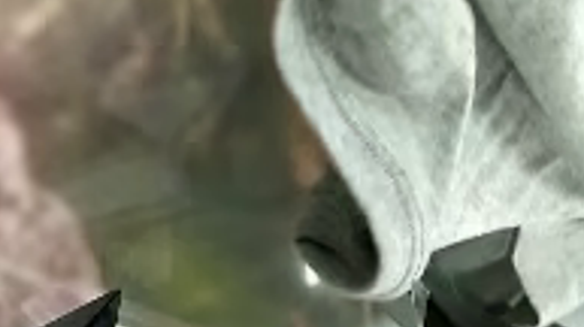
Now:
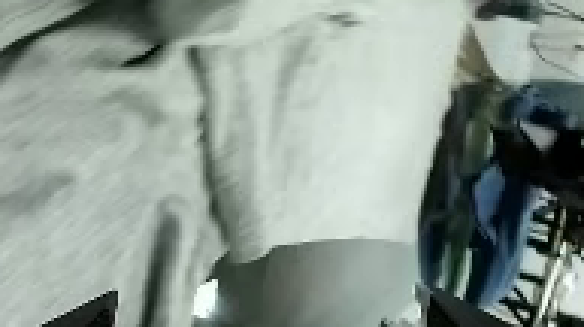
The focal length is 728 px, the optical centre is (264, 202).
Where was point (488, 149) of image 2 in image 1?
out of view
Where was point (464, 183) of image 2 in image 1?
out of view
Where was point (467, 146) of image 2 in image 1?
out of view
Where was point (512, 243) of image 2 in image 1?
out of view
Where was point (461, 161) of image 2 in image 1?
out of view
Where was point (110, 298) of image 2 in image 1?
on the gripper
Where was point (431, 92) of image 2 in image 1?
out of view
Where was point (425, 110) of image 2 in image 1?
out of view
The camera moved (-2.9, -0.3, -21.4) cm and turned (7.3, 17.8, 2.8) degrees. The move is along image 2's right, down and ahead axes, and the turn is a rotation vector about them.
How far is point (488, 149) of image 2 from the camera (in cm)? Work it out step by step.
Same point in image 1: out of view, so can't triangulate
Depth by eye ≈ 98.3 cm
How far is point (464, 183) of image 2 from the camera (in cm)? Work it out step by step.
Same point in image 1: out of view, so can't triangulate
Depth by eye ≈ 99.8 cm
